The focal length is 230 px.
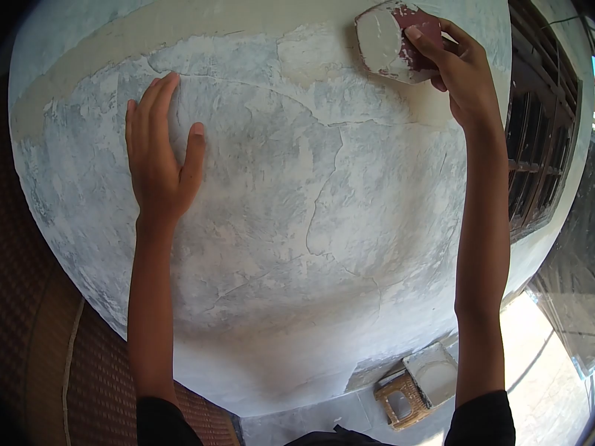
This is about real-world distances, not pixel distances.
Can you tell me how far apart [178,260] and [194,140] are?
0.614 feet

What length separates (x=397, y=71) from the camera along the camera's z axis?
18.6 cm

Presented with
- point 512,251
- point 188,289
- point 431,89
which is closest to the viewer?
point 431,89

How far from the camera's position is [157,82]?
0.16m

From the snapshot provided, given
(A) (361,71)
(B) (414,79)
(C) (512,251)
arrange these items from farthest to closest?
(C) (512,251) > (A) (361,71) > (B) (414,79)

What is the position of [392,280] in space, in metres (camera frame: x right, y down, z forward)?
(0.208, 0.126, 0.457)

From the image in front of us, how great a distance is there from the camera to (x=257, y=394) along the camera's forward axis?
78.6 centimetres

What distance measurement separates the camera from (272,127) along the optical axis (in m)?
0.24

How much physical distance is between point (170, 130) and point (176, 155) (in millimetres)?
29

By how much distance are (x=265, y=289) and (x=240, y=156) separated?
0.757ft

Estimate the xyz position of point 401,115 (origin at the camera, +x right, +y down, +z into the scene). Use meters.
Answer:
(0.136, -0.144, 0.256)

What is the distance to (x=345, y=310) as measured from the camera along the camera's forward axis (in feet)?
1.58

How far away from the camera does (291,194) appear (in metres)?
0.29

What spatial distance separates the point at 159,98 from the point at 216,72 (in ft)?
0.21

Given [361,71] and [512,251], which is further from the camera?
[512,251]

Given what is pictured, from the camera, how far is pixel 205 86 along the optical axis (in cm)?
19.2

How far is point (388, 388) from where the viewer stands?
1.00 meters

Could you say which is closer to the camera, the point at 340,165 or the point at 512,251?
the point at 340,165

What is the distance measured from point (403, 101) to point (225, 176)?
245 millimetres

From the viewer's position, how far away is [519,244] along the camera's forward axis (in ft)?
2.09

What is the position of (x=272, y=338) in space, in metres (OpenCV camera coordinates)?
(-0.060, 0.272, 0.486)

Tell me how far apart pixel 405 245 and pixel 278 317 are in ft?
0.95

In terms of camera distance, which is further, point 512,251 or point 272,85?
point 512,251
